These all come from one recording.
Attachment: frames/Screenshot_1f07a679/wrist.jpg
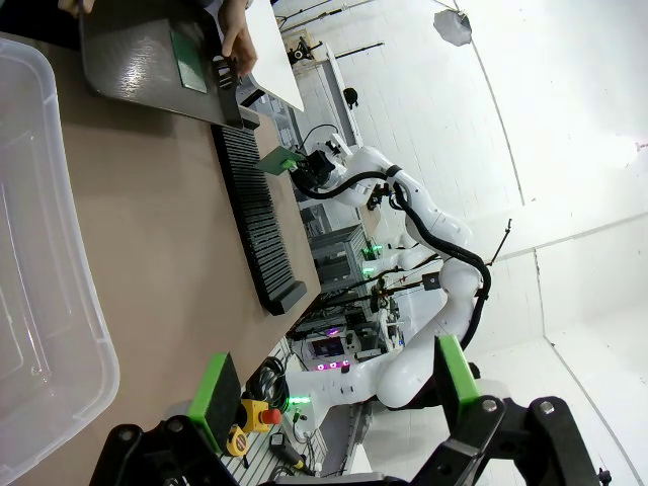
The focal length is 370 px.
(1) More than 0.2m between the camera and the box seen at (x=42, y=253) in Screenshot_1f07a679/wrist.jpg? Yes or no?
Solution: yes
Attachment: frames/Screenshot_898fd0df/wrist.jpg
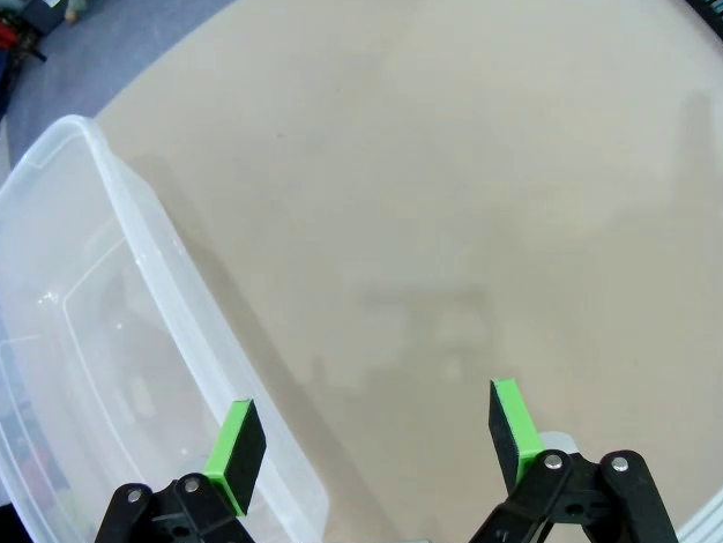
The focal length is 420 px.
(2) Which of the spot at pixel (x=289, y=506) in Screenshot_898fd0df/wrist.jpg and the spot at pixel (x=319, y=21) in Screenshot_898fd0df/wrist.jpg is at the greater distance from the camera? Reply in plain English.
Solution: From the camera's viewpoint, the farther of the spot at pixel (x=289, y=506) in Screenshot_898fd0df/wrist.jpg and the spot at pixel (x=319, y=21) in Screenshot_898fd0df/wrist.jpg is the spot at pixel (x=319, y=21) in Screenshot_898fd0df/wrist.jpg.
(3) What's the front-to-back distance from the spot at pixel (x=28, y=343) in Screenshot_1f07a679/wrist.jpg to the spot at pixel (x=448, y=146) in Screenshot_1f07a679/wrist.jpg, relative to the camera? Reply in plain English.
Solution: Compared with the spot at pixel (x=28, y=343) in Screenshot_1f07a679/wrist.jpg, the spot at pixel (x=448, y=146) in Screenshot_1f07a679/wrist.jpg is farther from the lens by 3.63m.
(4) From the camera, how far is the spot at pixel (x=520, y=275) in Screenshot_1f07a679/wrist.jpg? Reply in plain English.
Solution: Measured from the camera, the spot at pixel (x=520, y=275) in Screenshot_1f07a679/wrist.jpg is 4.04m away.
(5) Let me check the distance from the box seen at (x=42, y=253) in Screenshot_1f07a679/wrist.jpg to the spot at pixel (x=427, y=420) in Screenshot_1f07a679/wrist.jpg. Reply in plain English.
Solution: As the crow flies, the box seen at (x=42, y=253) in Screenshot_1f07a679/wrist.jpg to the spot at pixel (x=427, y=420) in Screenshot_1f07a679/wrist.jpg is 4.10m.
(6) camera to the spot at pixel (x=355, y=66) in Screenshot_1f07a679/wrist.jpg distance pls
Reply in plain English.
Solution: From where the picture was taken, the spot at pixel (x=355, y=66) in Screenshot_1f07a679/wrist.jpg is about 3.91m away.
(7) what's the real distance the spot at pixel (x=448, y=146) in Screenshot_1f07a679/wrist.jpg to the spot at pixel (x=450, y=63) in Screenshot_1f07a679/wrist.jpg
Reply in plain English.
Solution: The distance of the spot at pixel (x=448, y=146) in Screenshot_1f07a679/wrist.jpg from the spot at pixel (x=450, y=63) in Screenshot_1f07a679/wrist.jpg is about 0.98m.
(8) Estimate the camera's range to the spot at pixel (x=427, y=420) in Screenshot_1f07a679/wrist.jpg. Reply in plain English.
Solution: The spot at pixel (x=427, y=420) in Screenshot_1f07a679/wrist.jpg sits 3.63m from the camera.
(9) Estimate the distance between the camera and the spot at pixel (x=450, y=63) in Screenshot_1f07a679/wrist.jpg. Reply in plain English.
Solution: The scene depth at the spot at pixel (x=450, y=63) in Screenshot_1f07a679/wrist.jpg is 3.64m.
